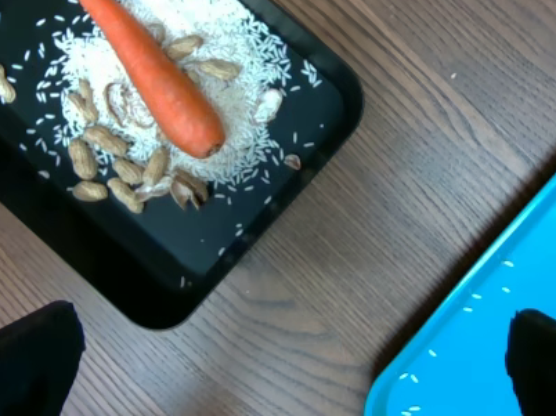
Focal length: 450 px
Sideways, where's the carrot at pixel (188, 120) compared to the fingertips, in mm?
left 56
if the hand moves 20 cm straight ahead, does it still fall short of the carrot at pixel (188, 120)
nope
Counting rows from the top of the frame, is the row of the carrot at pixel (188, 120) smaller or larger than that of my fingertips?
smaller
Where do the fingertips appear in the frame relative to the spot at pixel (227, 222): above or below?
below
